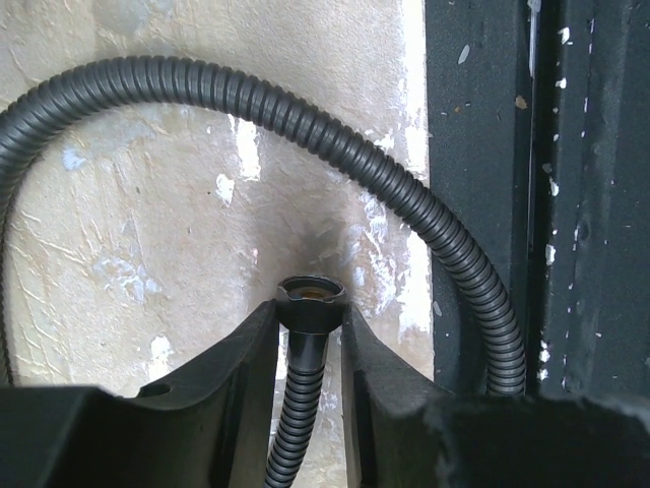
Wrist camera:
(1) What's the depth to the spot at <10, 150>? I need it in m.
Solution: about 0.126 metres
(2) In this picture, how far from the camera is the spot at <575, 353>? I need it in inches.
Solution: about 6.0 inches
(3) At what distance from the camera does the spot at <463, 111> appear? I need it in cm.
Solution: about 13.2 centimetres
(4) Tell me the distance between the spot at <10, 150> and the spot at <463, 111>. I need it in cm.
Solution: about 14.8 centimetres
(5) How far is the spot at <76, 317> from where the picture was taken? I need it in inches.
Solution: about 6.0 inches
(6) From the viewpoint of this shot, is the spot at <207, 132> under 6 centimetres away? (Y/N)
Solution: N
